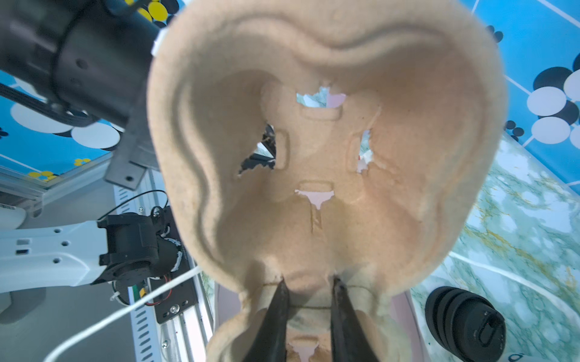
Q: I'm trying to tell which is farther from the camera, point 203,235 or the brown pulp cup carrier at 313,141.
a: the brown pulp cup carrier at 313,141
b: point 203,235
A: a
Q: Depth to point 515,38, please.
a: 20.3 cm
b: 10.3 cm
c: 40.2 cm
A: c
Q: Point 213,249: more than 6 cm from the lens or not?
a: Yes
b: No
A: a
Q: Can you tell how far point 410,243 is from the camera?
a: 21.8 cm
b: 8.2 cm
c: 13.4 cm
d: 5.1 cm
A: b
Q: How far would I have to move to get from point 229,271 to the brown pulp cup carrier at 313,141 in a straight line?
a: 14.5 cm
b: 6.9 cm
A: b
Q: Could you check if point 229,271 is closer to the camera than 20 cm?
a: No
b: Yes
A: b
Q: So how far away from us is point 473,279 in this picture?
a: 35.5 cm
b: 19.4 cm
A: a
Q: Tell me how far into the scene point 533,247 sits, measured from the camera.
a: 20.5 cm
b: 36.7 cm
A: b
